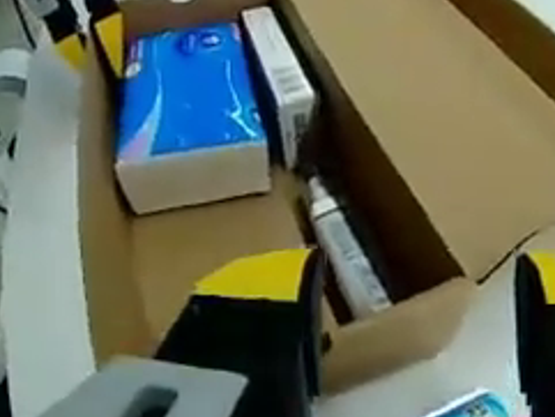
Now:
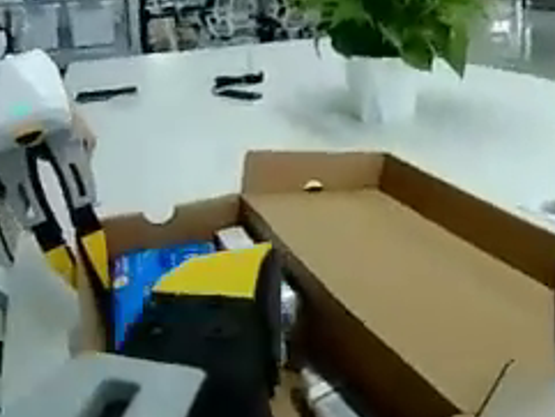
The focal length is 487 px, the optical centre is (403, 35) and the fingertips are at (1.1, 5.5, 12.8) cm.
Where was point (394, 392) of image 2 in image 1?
[401, 225]
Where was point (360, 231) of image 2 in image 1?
[397, 23]
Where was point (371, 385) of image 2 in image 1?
[379, 210]
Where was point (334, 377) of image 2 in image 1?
[340, 195]
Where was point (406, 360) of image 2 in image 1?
[418, 199]
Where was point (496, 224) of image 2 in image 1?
[541, 45]
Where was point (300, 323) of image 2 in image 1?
[315, 126]
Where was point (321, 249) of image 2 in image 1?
[350, 46]
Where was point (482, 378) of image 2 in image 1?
[491, 252]
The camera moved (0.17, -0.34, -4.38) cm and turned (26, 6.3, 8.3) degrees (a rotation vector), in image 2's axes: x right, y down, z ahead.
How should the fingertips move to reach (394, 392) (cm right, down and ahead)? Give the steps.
Same point in image 1: (401, 225)
Lens distortion: too large to triangulate
Estimated depth ≈ 20.5 cm
Right of the camera ≈ -0.5 cm
Down from the camera ≈ 18.8 cm
Offset = (right, down, depth) − fingertips = (-0.5, 18.8, 20.5) − (1.1, 5.5, 12.8) = (-1.6, 13.3, 7.7) cm
If I closed now, would that point be between the fingertips? no
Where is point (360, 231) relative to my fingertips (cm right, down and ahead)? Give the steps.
Same point in image 1: (397, 23)
Lens distortion: too large to triangulate
Estimated depth ≈ 36.7 cm
Right of the camera ≈ -3.5 cm
Down from the camera ≈ 15.8 cm
Offset = (right, down, depth) − fingertips = (-3.5, 15.8, 36.7) − (1.1, 5.5, 12.8) = (-4.6, 10.3, 23.9) cm
If I closed now, would that point be between the fingertips? no
